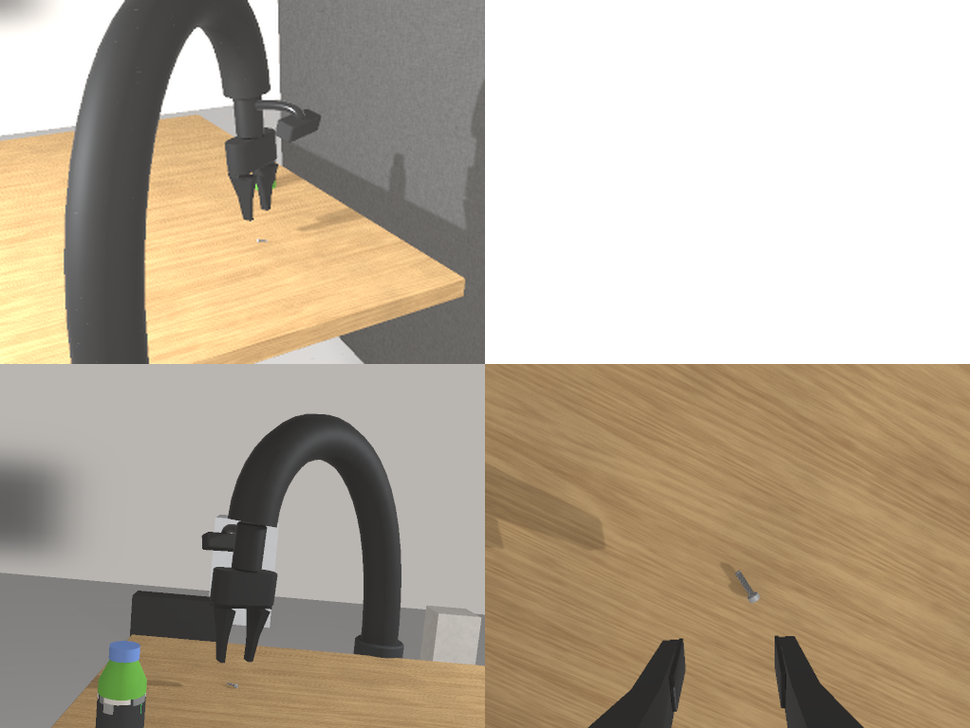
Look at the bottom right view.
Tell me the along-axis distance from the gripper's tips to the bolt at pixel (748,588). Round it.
4 cm
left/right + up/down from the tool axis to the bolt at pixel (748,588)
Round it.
1 cm right, 1 cm up
